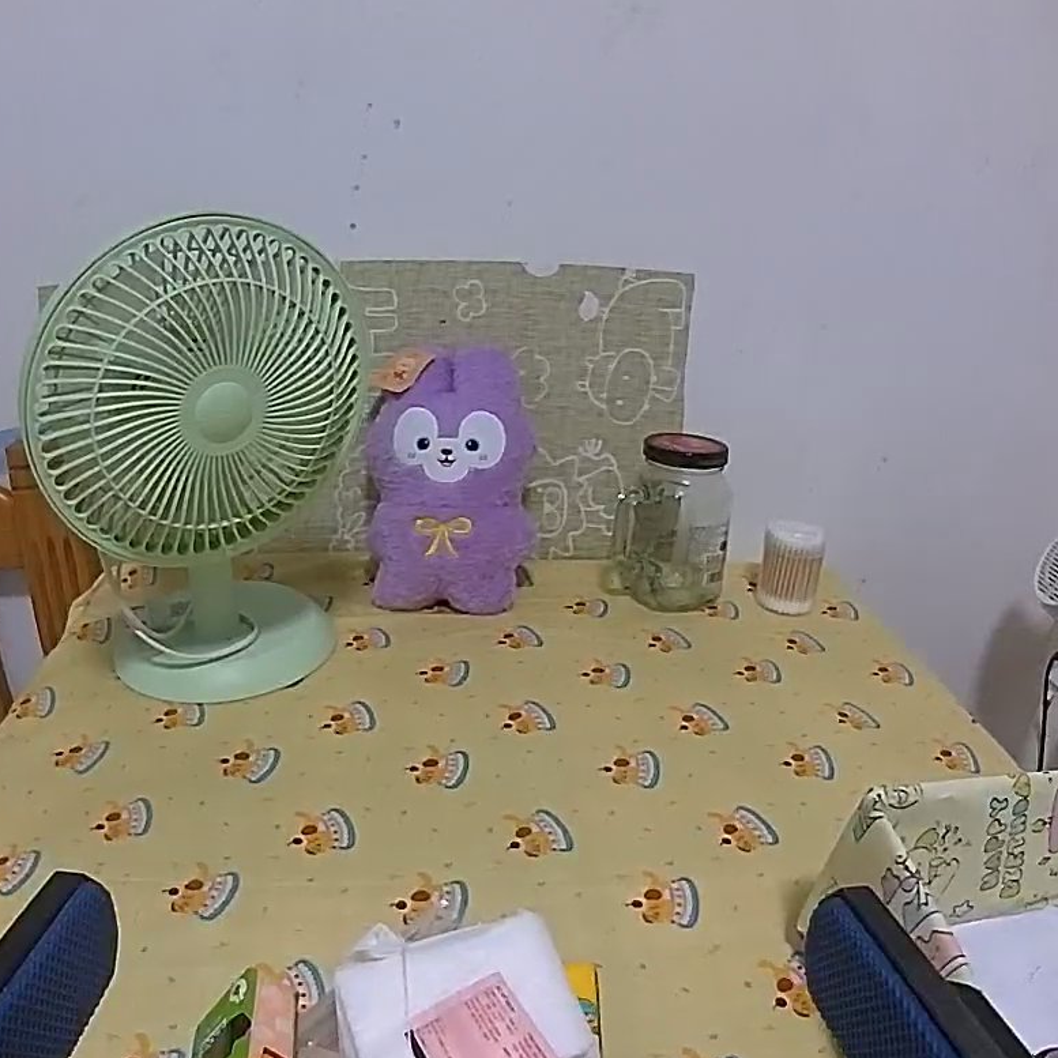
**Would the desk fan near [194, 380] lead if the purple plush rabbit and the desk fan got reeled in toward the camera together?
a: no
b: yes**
b

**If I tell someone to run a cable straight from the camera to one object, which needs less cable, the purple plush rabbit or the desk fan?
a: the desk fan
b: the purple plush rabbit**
a

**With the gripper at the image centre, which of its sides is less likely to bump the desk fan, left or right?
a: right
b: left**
a

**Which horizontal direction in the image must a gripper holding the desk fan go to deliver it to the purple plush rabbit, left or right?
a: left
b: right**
b

